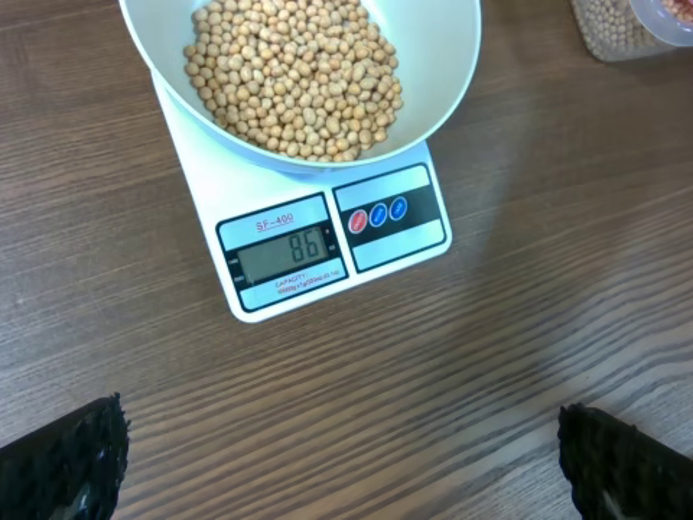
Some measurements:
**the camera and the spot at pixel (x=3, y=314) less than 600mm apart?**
Yes.

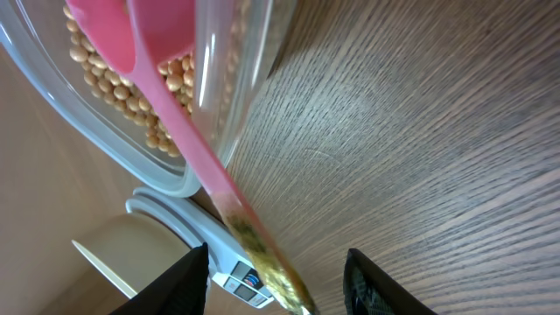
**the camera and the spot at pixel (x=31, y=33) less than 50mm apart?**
No.

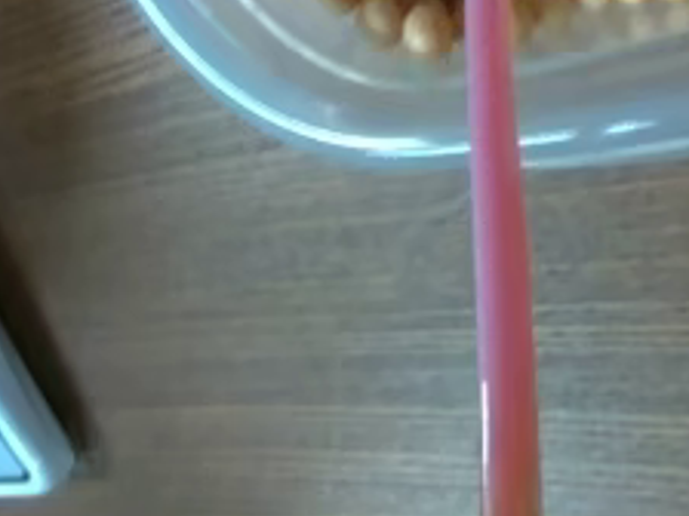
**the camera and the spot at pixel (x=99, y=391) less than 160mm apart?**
No.

